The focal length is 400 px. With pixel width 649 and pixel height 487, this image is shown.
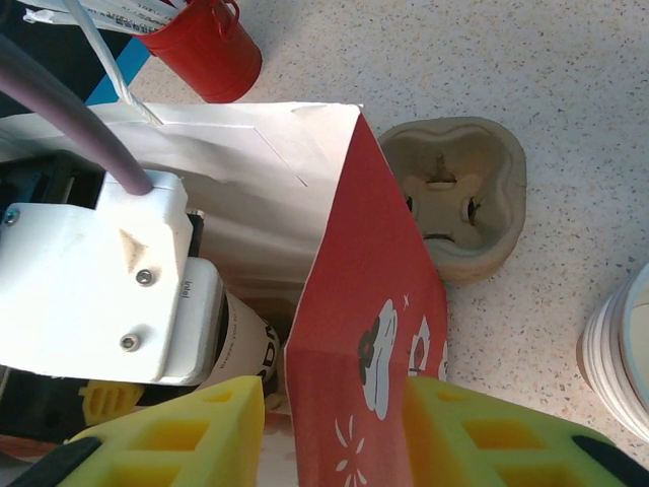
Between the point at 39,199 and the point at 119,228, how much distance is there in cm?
6.2

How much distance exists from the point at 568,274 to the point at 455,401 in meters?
0.273

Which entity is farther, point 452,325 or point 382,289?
point 452,325

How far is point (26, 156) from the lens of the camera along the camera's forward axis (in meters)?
0.158

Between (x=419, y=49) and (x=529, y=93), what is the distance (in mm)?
119

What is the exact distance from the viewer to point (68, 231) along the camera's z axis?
4.90 inches

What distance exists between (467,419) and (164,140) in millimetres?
121

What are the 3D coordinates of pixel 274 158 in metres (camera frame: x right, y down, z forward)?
(-0.017, -0.029, 0.128)

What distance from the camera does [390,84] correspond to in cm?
39.7

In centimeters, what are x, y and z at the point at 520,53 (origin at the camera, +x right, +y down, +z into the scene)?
(17.7, -17.7, 35.7)

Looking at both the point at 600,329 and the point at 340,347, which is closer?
the point at 340,347

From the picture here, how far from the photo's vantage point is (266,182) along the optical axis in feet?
0.483

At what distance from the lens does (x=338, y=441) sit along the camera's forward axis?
0.098m

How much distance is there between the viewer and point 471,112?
35.9 centimetres

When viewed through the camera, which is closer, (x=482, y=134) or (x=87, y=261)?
(x=87, y=261)

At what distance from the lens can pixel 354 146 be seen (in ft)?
0.323

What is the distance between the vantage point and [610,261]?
0.290 meters

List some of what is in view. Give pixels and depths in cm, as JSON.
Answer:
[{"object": "speckled worktop", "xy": [487, 61], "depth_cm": 36.7}]
